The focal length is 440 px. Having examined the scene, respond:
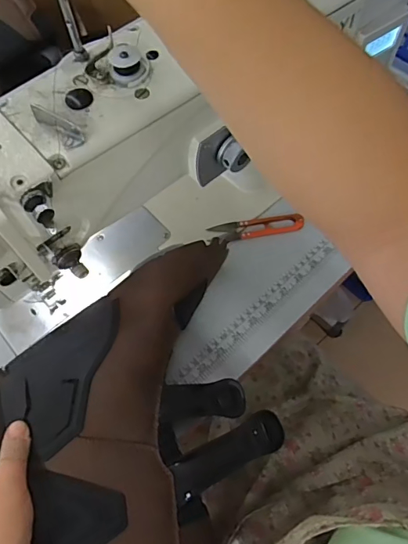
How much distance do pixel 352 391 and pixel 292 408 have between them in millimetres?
95

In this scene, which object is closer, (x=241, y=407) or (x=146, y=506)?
(x=146, y=506)

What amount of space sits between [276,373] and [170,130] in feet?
1.420

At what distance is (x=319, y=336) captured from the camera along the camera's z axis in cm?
127.4

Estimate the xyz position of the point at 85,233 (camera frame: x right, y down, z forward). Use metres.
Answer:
(-0.105, -0.035, 0.398)

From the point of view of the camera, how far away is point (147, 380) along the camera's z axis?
1.322 ft

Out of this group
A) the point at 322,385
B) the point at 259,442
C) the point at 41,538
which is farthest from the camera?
the point at 322,385

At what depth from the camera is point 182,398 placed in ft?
1.419

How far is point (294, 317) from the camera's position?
50.0cm

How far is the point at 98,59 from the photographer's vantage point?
1.150 ft

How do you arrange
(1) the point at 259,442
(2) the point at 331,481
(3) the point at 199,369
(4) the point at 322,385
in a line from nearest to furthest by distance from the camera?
(1) the point at 259,442 < (3) the point at 199,369 < (2) the point at 331,481 < (4) the point at 322,385

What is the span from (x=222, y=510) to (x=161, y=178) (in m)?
0.425

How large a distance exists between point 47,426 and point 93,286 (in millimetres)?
174

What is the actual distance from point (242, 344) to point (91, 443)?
184 mm

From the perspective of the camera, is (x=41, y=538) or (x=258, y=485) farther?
(x=258, y=485)

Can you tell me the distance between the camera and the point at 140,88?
0.342 meters

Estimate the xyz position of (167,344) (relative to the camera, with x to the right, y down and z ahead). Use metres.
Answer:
(-0.033, 0.067, 0.420)

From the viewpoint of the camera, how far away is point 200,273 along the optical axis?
1.502 ft

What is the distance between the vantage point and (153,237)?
1.815 feet

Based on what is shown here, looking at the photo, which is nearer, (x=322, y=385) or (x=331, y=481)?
(x=331, y=481)

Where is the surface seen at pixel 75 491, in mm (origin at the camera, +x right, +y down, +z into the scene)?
(-105, 179, 377)

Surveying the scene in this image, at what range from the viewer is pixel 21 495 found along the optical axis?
1.202ft

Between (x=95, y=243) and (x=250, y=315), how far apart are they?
21.1 centimetres
